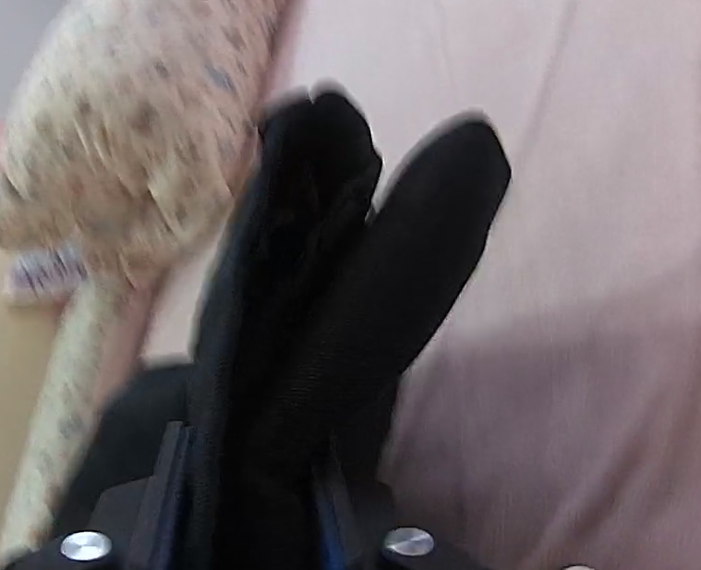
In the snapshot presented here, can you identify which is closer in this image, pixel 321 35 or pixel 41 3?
pixel 321 35

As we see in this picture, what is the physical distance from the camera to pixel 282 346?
0.351 ft

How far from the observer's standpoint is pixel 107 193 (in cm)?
78.3

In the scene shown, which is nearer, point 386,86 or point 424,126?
point 424,126

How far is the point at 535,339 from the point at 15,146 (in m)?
0.818

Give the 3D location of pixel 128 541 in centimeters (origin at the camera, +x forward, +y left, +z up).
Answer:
(7.4, 3.2, -3.8)

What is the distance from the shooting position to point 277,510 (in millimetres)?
93

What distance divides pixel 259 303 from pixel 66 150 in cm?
71.5

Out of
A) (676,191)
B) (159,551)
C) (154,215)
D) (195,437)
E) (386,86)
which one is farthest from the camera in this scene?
(154,215)

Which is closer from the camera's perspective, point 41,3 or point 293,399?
point 293,399

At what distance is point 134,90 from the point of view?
2.123 feet

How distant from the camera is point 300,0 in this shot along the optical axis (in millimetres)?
886

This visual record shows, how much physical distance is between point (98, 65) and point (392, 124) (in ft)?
1.619

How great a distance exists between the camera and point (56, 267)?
1176mm

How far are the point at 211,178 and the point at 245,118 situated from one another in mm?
119

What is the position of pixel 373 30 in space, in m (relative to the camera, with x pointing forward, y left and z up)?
(0.505, -0.029, 0.240)

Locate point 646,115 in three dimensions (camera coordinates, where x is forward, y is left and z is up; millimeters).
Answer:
(190, -115, 63)

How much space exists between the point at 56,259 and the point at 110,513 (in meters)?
1.254

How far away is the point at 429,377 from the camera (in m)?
0.249

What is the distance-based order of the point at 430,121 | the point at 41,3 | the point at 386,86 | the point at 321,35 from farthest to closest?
the point at 41,3 → the point at 321,35 → the point at 386,86 → the point at 430,121

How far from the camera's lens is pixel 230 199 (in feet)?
2.339

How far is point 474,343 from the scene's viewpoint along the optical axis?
0.234 meters

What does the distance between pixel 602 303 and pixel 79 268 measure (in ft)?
3.974
